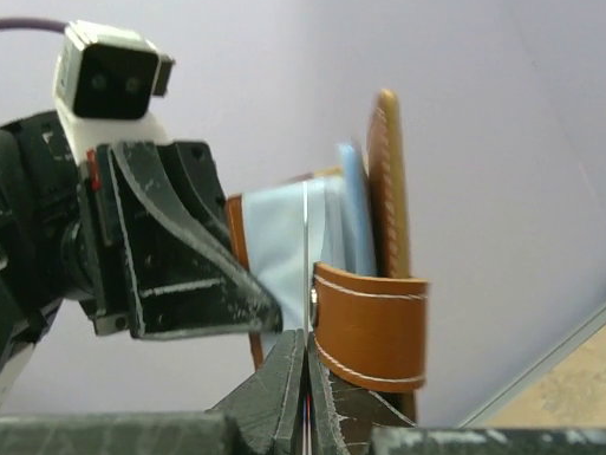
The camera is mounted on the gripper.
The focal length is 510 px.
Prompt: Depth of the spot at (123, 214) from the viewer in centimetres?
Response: 25.2

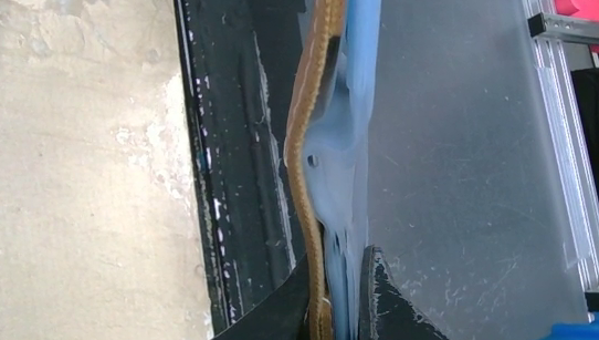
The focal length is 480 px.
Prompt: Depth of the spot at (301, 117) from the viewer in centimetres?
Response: 8.9

